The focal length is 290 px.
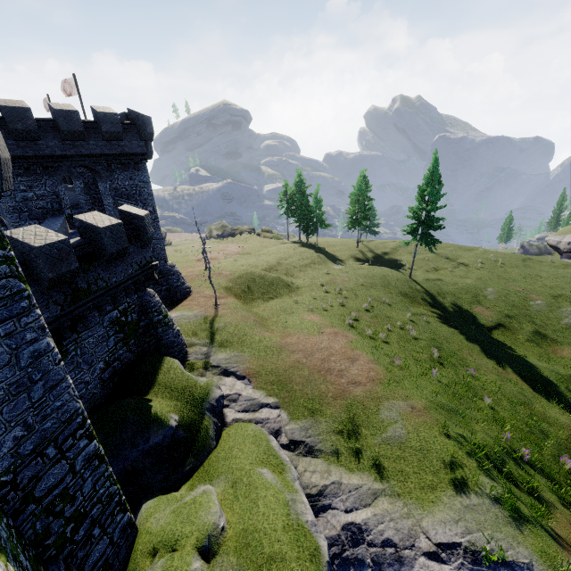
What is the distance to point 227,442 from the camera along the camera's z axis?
1440 cm

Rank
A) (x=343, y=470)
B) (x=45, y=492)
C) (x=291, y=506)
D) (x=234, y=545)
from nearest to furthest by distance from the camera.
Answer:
(x=45, y=492) → (x=234, y=545) → (x=291, y=506) → (x=343, y=470)

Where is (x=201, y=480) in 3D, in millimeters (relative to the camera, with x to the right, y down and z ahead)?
(-3774, 8727, 12781)

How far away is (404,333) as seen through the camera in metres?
26.1

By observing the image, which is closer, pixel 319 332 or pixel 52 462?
pixel 52 462

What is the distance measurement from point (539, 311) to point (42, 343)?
140ft

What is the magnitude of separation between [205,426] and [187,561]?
242 inches

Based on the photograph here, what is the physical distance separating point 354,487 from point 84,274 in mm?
15650

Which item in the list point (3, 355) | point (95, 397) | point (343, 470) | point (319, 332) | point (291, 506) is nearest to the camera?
point (3, 355)

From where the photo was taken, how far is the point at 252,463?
1252cm

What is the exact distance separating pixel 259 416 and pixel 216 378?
150 inches

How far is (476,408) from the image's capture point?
18438mm

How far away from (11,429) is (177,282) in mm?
21789

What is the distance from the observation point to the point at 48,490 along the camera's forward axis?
730cm

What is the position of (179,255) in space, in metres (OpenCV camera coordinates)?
(-19.42, -5.49, 52.44)

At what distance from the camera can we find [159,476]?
1330cm

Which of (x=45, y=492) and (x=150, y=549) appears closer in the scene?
(x=45, y=492)

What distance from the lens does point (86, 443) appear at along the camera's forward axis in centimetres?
834

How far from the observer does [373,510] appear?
39.0 ft

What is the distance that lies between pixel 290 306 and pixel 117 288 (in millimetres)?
16564

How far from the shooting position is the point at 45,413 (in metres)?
7.11

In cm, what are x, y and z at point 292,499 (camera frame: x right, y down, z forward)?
(25, 795, 1062)
